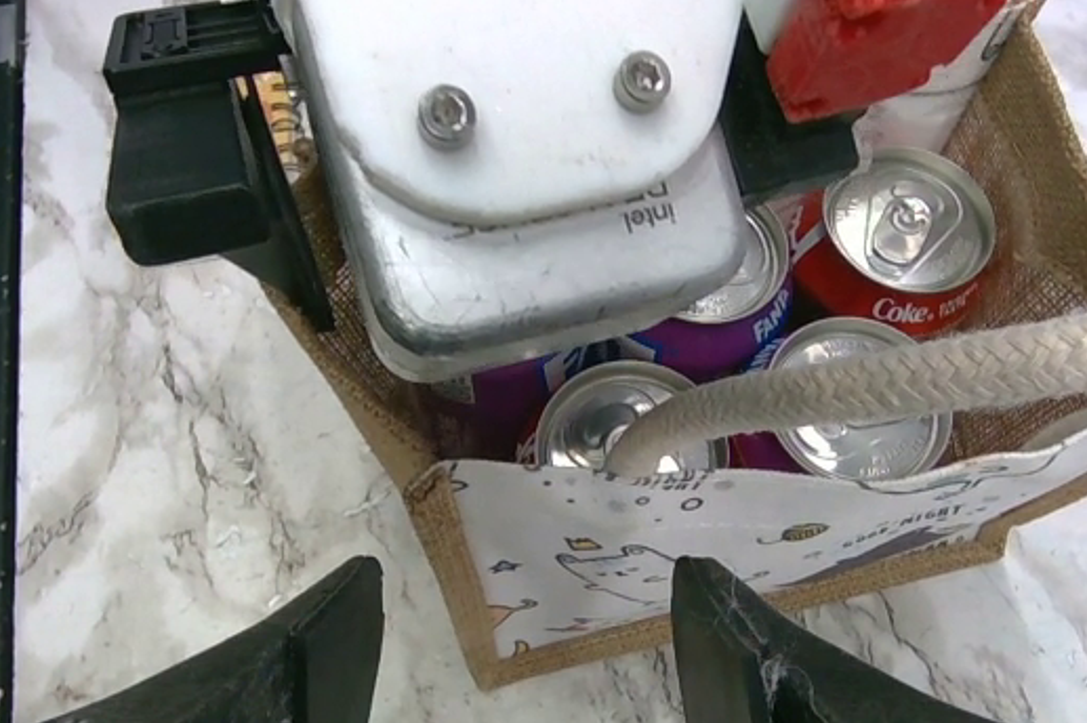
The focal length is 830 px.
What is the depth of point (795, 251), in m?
0.263
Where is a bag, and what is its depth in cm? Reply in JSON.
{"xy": [549, 560], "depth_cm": 20.9}
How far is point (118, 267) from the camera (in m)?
0.386
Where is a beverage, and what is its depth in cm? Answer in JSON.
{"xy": [894, 244], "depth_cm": 25.2}
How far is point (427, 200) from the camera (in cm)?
7.6
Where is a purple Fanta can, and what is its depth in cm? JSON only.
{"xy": [709, 341], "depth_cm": 24.8}
